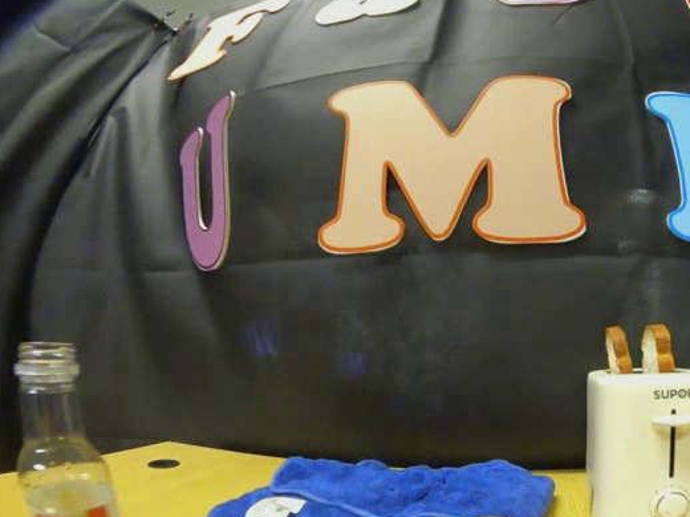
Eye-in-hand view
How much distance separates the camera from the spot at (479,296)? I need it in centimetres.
Looks like 53.9 centimetres.
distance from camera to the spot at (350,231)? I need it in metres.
0.615 metres or so.
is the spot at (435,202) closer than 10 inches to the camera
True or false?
false
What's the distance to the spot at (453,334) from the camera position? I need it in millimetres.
545 millimetres, roughly.
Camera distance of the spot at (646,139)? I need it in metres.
The camera is 0.503 metres from the spot at (646,139).
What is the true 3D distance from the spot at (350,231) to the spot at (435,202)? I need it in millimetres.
They're about 128 millimetres apart.
